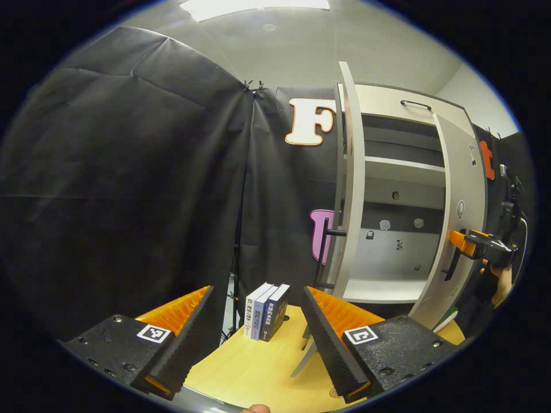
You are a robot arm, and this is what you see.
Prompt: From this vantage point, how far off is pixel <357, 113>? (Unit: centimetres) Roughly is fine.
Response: 21 centimetres

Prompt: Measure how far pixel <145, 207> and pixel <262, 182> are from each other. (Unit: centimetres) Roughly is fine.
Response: 55 centimetres

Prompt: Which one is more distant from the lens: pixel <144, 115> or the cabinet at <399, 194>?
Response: the cabinet at <399, 194>

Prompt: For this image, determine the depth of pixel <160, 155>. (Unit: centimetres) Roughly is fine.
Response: 40 centimetres

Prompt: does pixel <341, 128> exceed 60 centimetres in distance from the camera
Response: no

